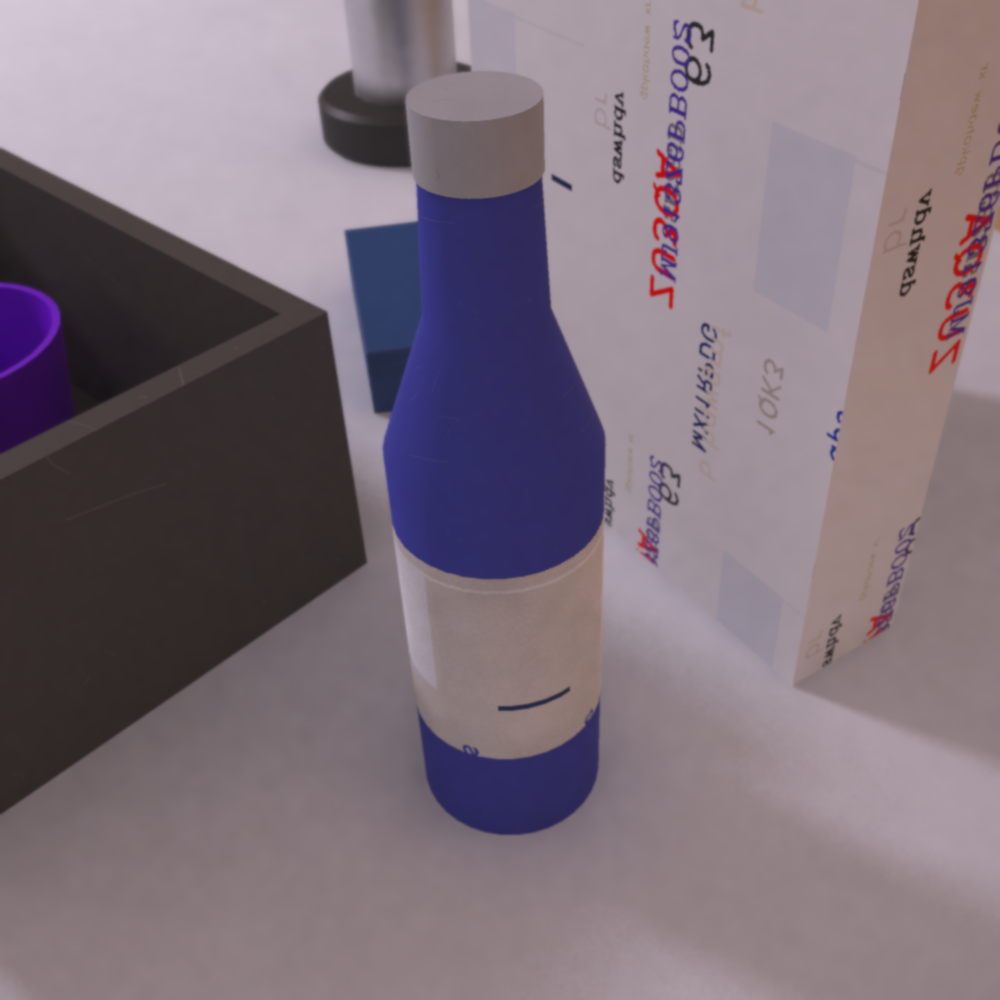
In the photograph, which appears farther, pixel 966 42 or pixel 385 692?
pixel 385 692

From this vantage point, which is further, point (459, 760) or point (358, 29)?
point (358, 29)

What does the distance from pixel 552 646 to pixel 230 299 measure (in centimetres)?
19.1

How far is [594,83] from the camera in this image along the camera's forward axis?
1.233 ft

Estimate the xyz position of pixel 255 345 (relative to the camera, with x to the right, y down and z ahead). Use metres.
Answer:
(-0.082, -0.052, 0.381)

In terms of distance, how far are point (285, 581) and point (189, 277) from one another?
0.122 metres

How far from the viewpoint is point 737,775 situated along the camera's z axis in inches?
15.09

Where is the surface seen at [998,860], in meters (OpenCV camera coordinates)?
(0.156, 0.113, 0.354)

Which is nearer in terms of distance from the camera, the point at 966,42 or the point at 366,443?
the point at 966,42

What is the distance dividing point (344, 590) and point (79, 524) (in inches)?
5.05

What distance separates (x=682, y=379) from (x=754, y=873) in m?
0.166

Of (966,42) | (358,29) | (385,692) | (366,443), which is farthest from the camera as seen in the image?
(358,29)

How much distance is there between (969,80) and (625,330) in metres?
0.155

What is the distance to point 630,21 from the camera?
1.144 feet

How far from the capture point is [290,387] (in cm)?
39.9

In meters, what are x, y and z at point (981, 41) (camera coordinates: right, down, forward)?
(0.119, -0.114, 0.281)

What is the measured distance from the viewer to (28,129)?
871 millimetres

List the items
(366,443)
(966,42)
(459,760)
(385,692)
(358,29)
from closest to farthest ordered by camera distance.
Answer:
(966,42) → (459,760) → (385,692) → (366,443) → (358,29)

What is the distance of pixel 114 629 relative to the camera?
1.267ft

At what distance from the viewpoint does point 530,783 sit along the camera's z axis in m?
0.352

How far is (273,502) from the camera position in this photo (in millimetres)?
417

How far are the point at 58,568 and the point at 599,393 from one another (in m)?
0.211

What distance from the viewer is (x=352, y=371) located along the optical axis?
58.7 centimetres
